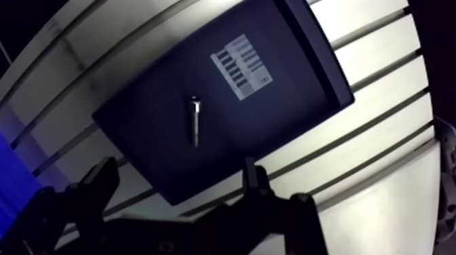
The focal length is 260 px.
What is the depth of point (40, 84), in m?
0.230
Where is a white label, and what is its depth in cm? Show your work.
Position in the image: (238, 62)
Endpoints: (225, 78), (258, 56)
Span in the image = √((258 - 225)² + (78 - 56)²) = 40 px
Real span ≈ 3.5 cm
Distance from the camera = focal length · real span / span in the image = 260 · 3.5 / 40 = 22.8 cm
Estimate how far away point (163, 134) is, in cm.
25.2
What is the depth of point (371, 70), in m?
0.232
